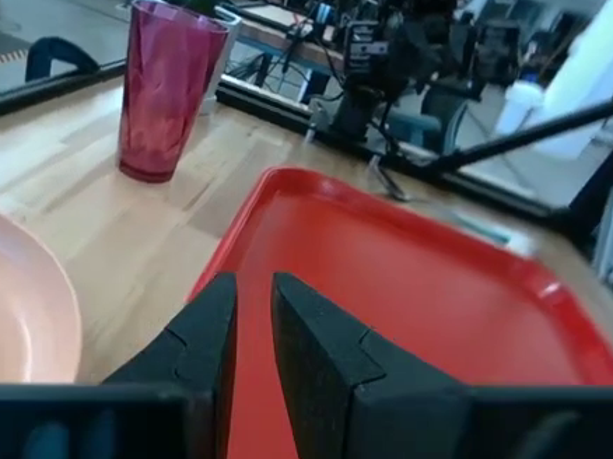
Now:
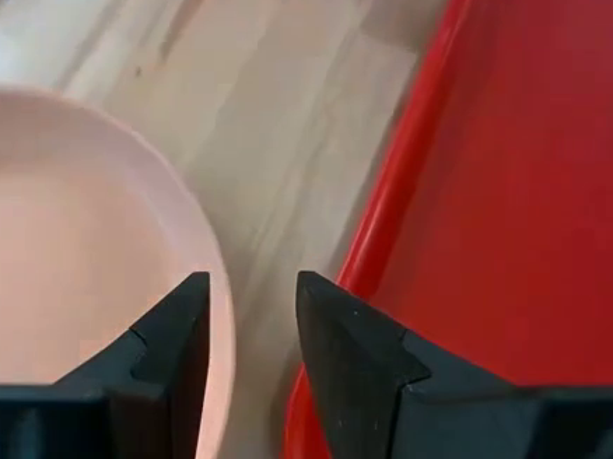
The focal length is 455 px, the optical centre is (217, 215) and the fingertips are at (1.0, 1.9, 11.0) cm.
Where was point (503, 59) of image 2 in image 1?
[274, 250]
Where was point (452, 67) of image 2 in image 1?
[244, 240]
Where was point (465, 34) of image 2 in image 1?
[250, 224]
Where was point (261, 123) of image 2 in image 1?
[112, 259]
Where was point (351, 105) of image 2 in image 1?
[180, 258]
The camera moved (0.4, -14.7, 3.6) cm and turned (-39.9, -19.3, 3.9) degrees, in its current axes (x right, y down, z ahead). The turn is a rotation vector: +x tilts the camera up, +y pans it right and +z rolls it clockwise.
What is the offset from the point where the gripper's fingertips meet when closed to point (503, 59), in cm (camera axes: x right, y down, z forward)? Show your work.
Match in image 1: (274, 250)
Lens distortion: small
With the camera's turn undone = (274, 250) rotated by (39.9, 19.3, -3.9) degrees = (477, -147)
Disparity in y = -147 - 59 = -206 px
Pixels from centre = -147 - 215 = -362 px
Depth = (focal length * move down - pixels from centre * move ahead) / disparity = (455 * (-14.7) - (-362) * 3.6) / (-206) = (-6688.5 - (-1303.2)) / (-206) = -5385.3 / (-206) = 26.1 cm
Right of the camera: about 16.6 cm
Down from the camera: about -9.1 cm
Offset = (right, down, depth) - fingertips = (16.6, -9.1, 26.1) - (1.0, 1.9, 11.0) = (15.6, -11.0, 15.1) cm
Would the fingertips close on that exact spot? no
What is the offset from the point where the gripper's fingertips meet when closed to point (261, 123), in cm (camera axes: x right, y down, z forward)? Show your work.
Match in image 1: (112, 259)
Lens distortion: small
With the camera's turn undone = (112, 259) rotated by (39.9, 19.3, -3.9) degrees = (260, -94)
Disparity in y = -94 - 123 = -217 px
Pixels from centre = -94 - 215 = -309 px
Depth = (focal length * move down - pixels from centre * move ahead) / disparity = (455 * (-14.7) - (-309) * 3.6) / (-217) = (-6688.5 - (-1112.4)) / (-217) = -5576.1 / (-217) = 25.7 cm
Right of the camera = (x - centre x) * depth / focal length = (261 - 217) * 25.7 / 455 = 2.5 cm
Down from the camera = (y - centre y) * depth / focal length = (123 - 215) * 25.7 / 455 = -5.2 cm
Offset = (right, down, depth) - fingertips = (2.5, -5.2, 25.7) - (1.0, 1.9, 11.0) = (1.5, -7.1, 14.7) cm
Would the fingertips close on that exact spot? no
